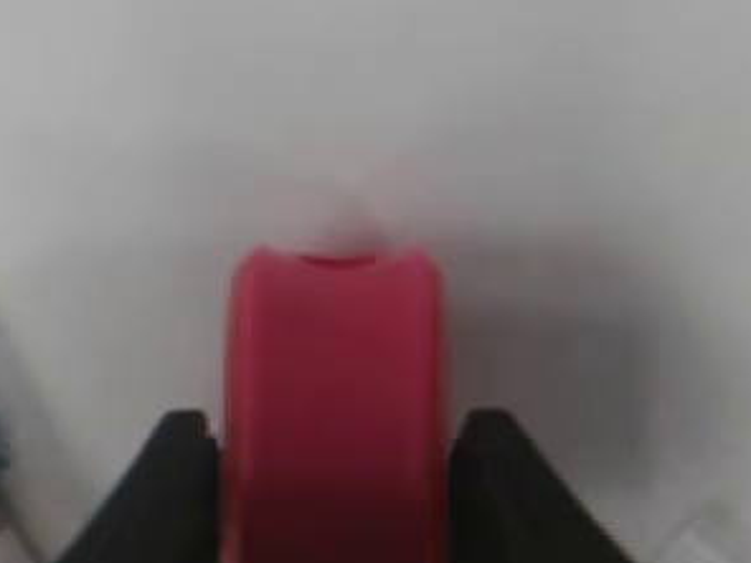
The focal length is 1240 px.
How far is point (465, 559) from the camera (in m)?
0.103
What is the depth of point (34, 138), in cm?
13.1
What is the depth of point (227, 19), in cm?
12.8
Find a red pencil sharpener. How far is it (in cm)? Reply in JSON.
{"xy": [331, 478], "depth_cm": 10.4}
